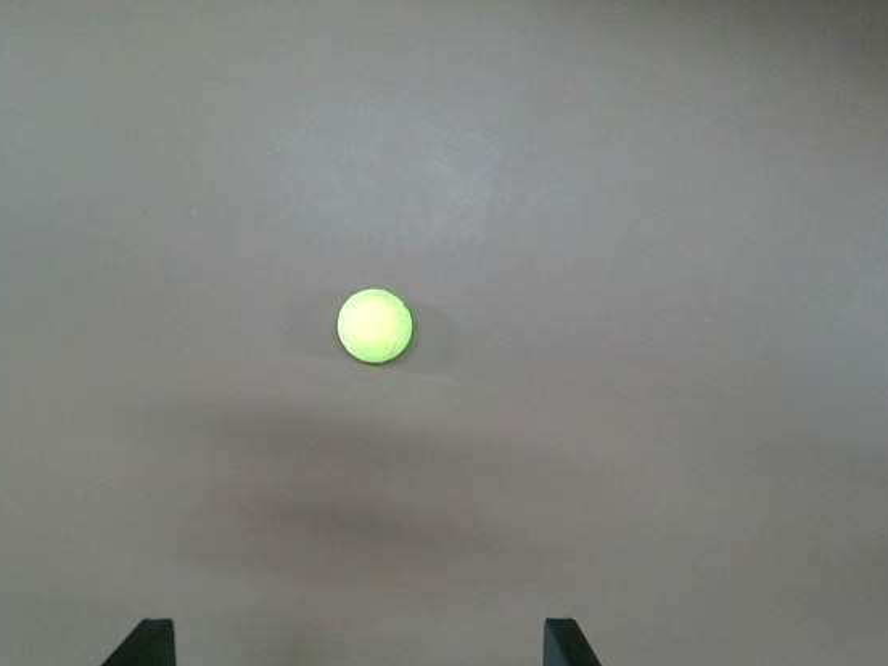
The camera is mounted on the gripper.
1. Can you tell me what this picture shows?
A bright yellow-green ball sits on a plain grey surface, with the dark tips of a gripper poking in at the bottom edge.
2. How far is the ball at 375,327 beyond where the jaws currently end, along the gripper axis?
About 0.392 meters.
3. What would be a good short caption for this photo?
A lone yellow-green ball on a grey surface.
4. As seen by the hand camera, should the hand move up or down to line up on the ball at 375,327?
Up.
